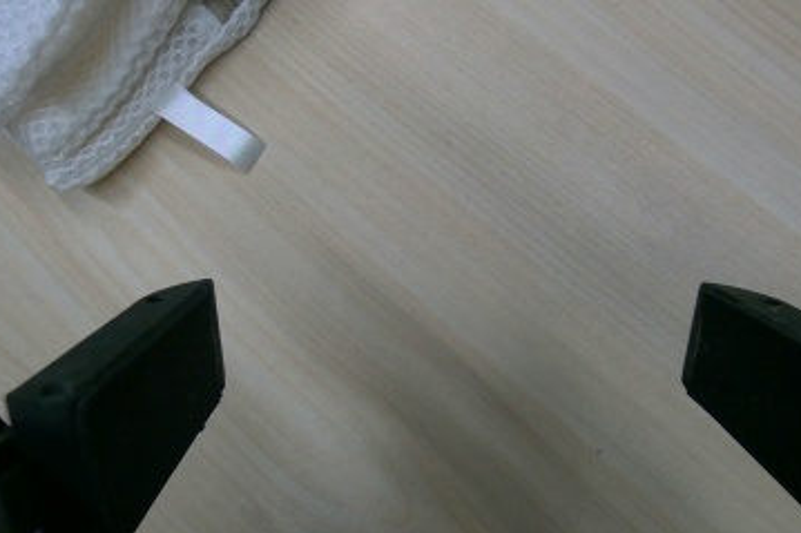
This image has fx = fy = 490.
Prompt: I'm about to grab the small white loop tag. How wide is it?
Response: roughly 11 mm

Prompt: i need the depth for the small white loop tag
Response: roughly 144 mm

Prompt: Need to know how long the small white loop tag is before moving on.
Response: roughly 33 mm

